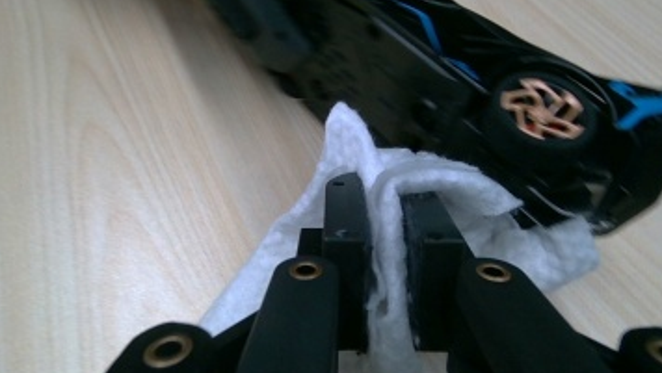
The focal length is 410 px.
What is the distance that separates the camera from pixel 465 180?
3.53 inches

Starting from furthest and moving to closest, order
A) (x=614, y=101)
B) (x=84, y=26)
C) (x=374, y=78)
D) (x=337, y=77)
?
(x=84, y=26)
(x=337, y=77)
(x=374, y=78)
(x=614, y=101)

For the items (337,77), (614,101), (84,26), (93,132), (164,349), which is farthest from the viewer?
(84,26)

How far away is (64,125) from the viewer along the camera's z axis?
0.154m

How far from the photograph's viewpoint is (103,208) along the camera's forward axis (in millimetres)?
137

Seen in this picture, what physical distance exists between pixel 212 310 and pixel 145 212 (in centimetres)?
6.1

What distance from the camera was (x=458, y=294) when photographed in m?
0.067

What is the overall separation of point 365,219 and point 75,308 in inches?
3.80

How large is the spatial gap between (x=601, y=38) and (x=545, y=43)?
3.1 cm

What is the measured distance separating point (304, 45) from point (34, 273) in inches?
4.41

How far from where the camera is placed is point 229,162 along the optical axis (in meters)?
0.149

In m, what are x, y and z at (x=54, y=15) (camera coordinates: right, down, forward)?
(-0.129, -0.080, 0.186)

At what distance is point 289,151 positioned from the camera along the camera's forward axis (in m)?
0.153

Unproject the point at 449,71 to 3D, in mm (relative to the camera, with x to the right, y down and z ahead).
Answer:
(26, -25, 88)

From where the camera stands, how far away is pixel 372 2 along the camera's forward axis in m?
0.092

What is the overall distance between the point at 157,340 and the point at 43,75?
0.161 m

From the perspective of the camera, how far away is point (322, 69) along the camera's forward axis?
5.35 inches

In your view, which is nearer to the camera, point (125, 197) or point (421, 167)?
point (421, 167)

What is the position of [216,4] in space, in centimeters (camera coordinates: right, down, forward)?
(-3.7, -6.0, 13.1)

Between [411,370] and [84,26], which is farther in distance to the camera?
[84,26]

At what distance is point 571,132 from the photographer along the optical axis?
79mm

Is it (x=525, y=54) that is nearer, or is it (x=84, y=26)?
(x=525, y=54)

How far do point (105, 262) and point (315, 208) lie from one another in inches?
2.86
